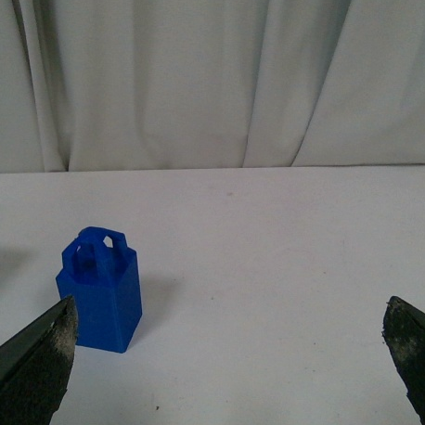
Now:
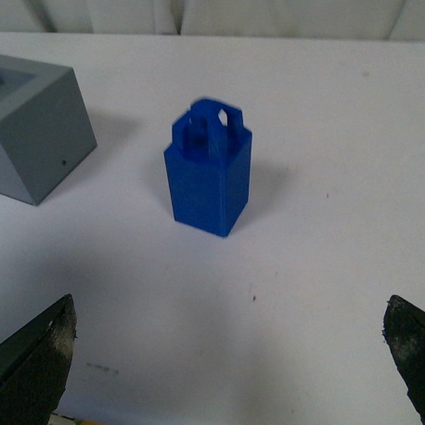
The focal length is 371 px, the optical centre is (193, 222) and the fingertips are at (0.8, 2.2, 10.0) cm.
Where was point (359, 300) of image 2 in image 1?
[252, 388]
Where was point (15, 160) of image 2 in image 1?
out of view
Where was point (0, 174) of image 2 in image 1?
out of view
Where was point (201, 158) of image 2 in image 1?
[91, 279]
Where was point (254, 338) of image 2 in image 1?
out of view
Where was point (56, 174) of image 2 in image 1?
out of view
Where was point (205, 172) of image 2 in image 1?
[96, 292]
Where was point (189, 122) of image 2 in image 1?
[78, 249]
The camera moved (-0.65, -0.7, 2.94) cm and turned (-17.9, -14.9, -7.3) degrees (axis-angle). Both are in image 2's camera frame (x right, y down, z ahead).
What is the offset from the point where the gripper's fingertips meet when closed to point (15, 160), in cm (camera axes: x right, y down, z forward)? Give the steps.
In image 1: out of view, so can't triangulate
Depth ≈ 28.0 cm
Right of the camera ≈ -13.6 cm
Down from the camera ≈ -4.8 cm
Offset = (right, down, depth) - fingertips = (-13.6, -4.8, 28.0) - (0.8, 2.2, 10.0) = (-14.4, -7.0, 18.0) cm
Between the fingers? no
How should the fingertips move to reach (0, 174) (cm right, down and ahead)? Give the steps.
In image 1: out of view, so can't triangulate
Depth ≈ 30.2 cm
Right of the camera ≈ -15.9 cm
Down from the camera ≈ -3.9 cm
Offset = (right, down, depth) - fingertips = (-15.9, -3.9, 30.2) - (0.8, 2.2, 10.0) = (-16.7, -6.1, 20.2) cm
Between the fingers? no
